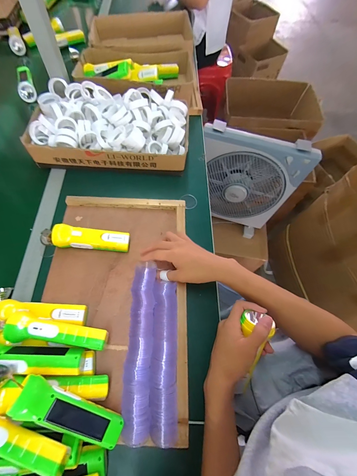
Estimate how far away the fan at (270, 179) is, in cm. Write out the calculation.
Edges: (205, 155), (322, 155)
Actual size: about 45.5 cm
Apparent size = 322 - 205 = 117 px
Focal length: about 210 px
Distance = focal length * actual size / apparent size = 210 * 45.5 / 117 = 81.7 cm
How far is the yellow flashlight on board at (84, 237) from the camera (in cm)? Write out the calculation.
Edges: (41, 233), (129, 246)
Actual size: about 20.0 cm
Apparent size = sqrt((129 - 41)^2 + (246 - 233)^2) = 89 px
Distance = focal length * actual size / apparent size = 210 * 20.0 / 89 = 47.2 cm
